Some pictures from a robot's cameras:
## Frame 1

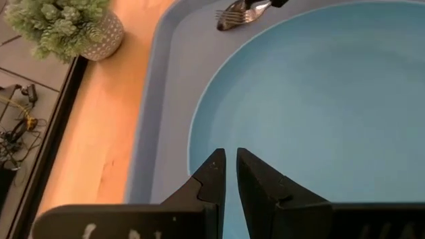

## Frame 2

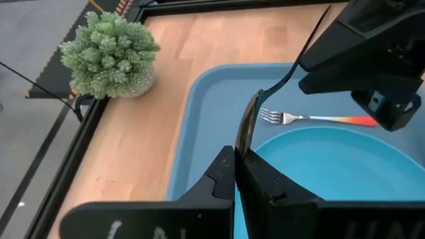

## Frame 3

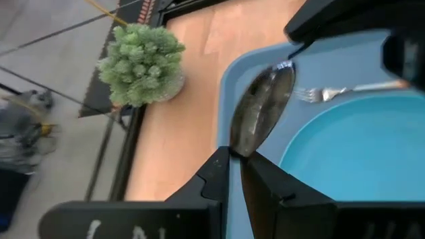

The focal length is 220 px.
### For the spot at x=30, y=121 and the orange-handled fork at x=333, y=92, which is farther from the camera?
the spot at x=30, y=121

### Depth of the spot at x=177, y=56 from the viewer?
36.9 cm

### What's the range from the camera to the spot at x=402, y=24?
12.5 cm

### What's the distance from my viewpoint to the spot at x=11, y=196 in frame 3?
177.2 cm

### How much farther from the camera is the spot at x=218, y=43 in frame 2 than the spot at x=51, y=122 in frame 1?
10.6 cm

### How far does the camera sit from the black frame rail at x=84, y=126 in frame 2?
39.4 cm

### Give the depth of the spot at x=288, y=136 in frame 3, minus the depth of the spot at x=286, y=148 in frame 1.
11.8 cm

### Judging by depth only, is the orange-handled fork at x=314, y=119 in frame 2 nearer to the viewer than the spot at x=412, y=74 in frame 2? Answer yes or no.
no

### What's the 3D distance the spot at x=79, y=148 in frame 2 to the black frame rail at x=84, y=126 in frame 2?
4.2 cm

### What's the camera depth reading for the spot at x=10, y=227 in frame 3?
174.0 cm

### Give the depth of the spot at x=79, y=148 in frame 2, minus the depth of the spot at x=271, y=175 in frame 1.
30.3 cm

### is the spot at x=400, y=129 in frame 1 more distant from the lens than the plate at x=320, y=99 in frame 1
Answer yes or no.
no

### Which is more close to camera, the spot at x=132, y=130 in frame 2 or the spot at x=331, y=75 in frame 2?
the spot at x=331, y=75 in frame 2

